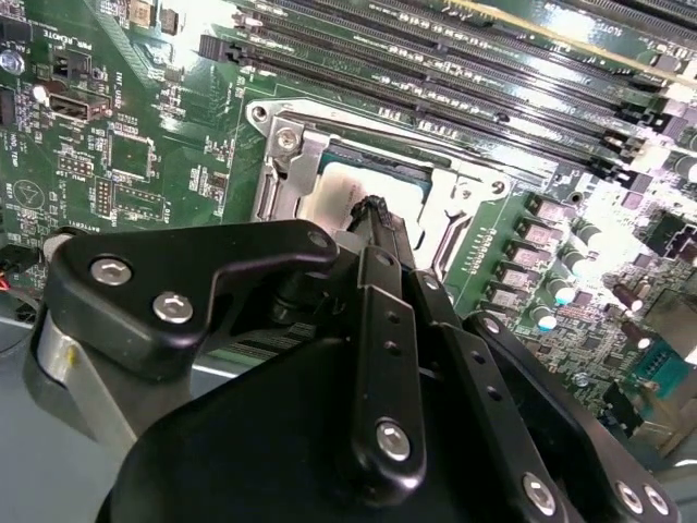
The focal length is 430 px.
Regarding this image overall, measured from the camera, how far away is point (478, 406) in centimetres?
8.0

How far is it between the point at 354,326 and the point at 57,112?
13.2 cm

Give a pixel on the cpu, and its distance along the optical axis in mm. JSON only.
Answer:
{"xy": [343, 201], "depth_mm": 167}

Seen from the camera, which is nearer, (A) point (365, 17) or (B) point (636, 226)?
(A) point (365, 17)

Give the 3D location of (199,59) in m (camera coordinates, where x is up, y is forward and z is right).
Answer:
(0.070, 0.150, -0.052)

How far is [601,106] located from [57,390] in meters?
0.180

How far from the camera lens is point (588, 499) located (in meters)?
0.082

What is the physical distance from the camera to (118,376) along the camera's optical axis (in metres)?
0.070

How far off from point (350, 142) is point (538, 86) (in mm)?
69

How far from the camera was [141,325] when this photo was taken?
0.222 ft

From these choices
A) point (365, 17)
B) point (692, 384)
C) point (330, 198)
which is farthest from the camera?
point (692, 384)

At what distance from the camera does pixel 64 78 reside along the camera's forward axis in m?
0.147

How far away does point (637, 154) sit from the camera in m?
0.149

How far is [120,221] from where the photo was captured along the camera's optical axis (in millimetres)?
180

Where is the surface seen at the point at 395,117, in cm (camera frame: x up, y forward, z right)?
(5.1, 15.6, 1.8)

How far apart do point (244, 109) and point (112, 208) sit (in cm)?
7.1

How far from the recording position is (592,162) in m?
0.159
